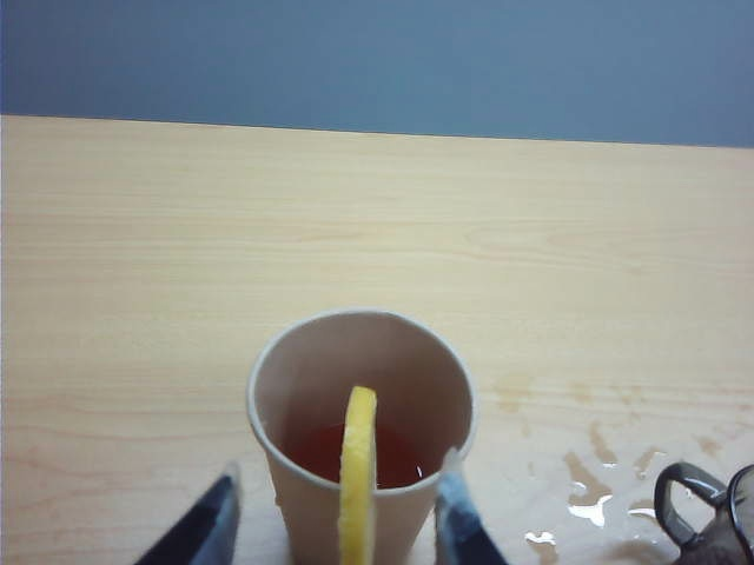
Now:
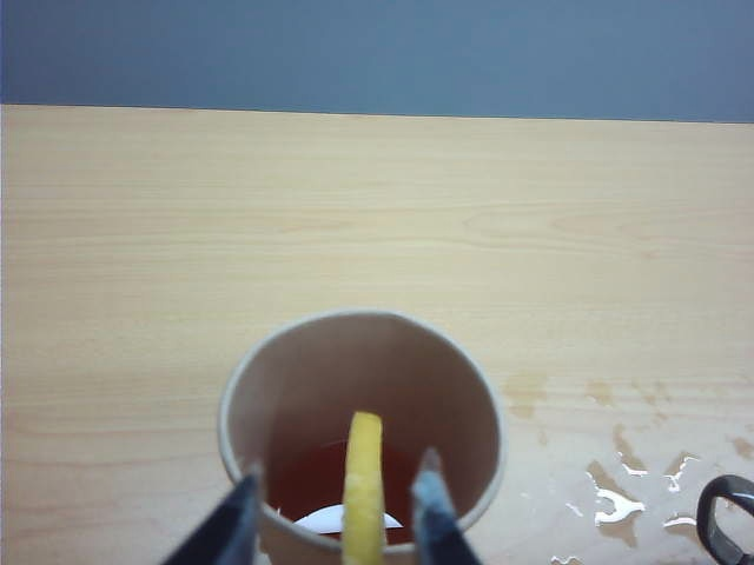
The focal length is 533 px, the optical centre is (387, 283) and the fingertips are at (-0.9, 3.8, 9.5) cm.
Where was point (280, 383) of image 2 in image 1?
[296, 369]
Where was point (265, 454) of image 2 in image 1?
[283, 430]
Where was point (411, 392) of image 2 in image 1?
[406, 381]
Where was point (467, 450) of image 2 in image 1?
[449, 427]
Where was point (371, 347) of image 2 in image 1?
[373, 342]
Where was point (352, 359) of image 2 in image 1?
[357, 352]
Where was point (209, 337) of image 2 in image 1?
[232, 332]
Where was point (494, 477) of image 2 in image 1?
[464, 444]
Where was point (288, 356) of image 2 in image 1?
[302, 347]
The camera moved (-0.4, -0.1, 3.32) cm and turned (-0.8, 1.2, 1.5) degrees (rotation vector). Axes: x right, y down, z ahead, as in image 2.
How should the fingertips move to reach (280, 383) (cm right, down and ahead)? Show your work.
Match in image 1: (296, 369)
Lens distortion: small
With the camera's turn undone = (296, 369) rotated by (0.8, -1.2, -1.5) degrees = (287, 364)
Disparity in y = 364 − 383 = -19 px
Pixels from centre = 364 − 283 = 81 px
Depth = (focal length × move down − pixels from centre × move ahead) / disparity = (533 × (-0.1) − 81 × 3.32) / (-19) = (-53.3 − 268.92) / (-19) = -322.22 / (-19) = 17.0 cm
Right of the camera = (x − centre x) × depth / focal length = (280 − 387) × 17.0 / 533 = -3.4 cm
Down from the camera = (y − centre y) × depth / focal length = (383 − 283) × 17.0 / 533 = 3.2 cm
From the fingertips = (right, down, depth) − fingertips = (-3.4, 3.2, 17.0) − (-0.9, 3.8, 9.5) = (-2.5, -0.6, 7.5) cm
Is that point where the fingertips would close? no
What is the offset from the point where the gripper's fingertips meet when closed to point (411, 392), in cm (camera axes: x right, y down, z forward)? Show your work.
Match in image 1: (406, 381)
Lens distortion: small
With the camera's turn undone = (406, 381) rotated by (0.8, -1.2, -1.5) degrees = (397, 373)
Disparity in y = 373 − 392 = -19 px
Pixels from centre = 373 − 283 = 90 px
Depth = (focal length × move down − pixels from centre × move ahead) / disparity = (533 × (-0.1) − 90 × 3.32) / (-19) = (-53.3 − 298.8) / (-19) = -352.1 / (-19) = 18.5 cm
Right of the camera = (x − centre x) × depth / focal length = (411 − 387) × 18.5 / 533 = 0.8 cm
Down from the camera = (y − centre y) × depth / focal length = (392 − 283) × 18.5 / 533 = 3.8 cm
From the fingertips = (right, down, depth) − fingertips = (0.8, 3.8, 18.5) − (-0.9, 3.8, 9.5) = (1.7, 0.0, 9.0) cm
Is that point where the fingertips would close? no
